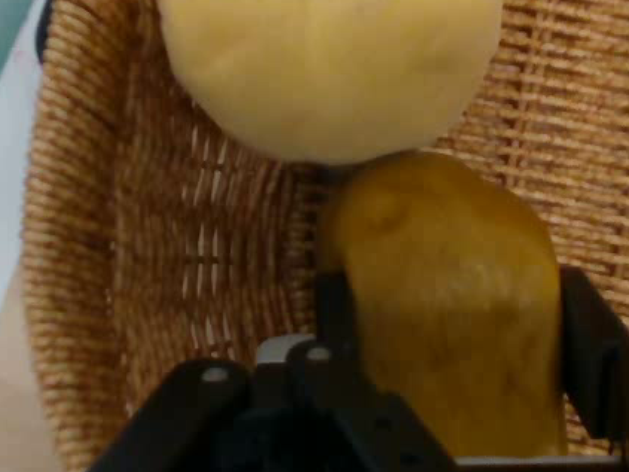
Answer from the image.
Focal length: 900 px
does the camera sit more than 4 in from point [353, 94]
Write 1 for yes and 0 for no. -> 1
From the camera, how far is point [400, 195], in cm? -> 19.1 cm
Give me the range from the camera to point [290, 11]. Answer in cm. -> 17.9 cm
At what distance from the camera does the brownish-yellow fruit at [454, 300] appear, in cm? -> 17.3 cm
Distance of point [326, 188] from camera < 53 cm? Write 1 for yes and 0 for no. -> 1
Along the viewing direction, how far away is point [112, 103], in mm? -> 200 mm
